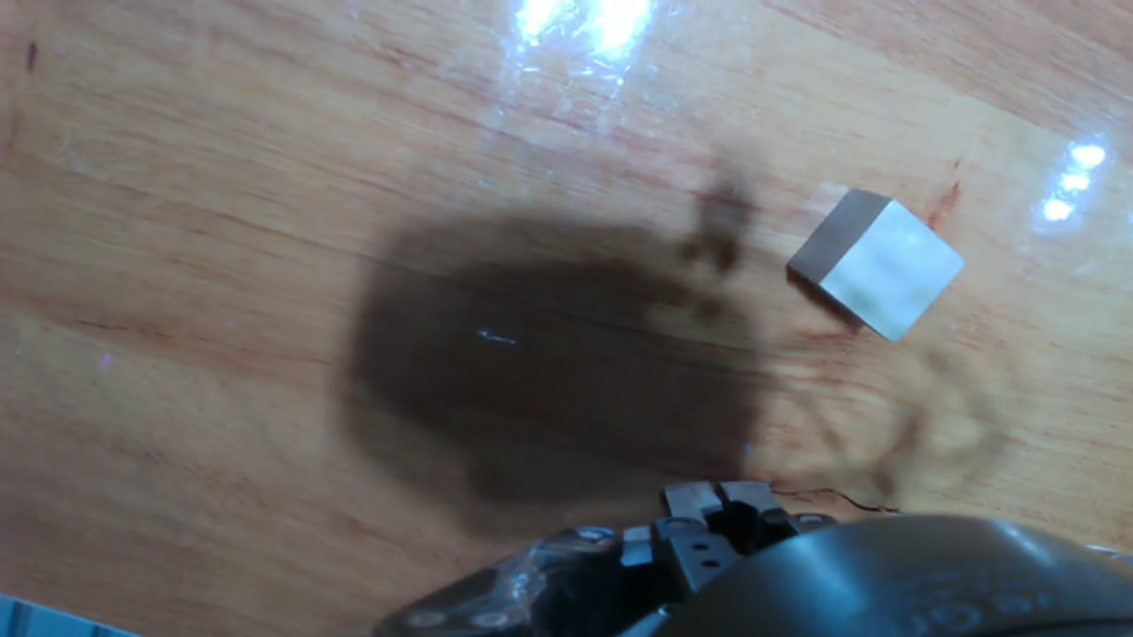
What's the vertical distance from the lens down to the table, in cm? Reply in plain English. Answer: It's 40.5 centimetres up.
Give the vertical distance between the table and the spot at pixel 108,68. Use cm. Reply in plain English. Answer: It's 0.0 centimetres up.
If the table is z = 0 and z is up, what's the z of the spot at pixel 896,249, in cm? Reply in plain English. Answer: Its height is 4.9 centimetres.
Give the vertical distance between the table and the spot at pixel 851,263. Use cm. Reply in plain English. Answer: Its height is 4.9 centimetres.
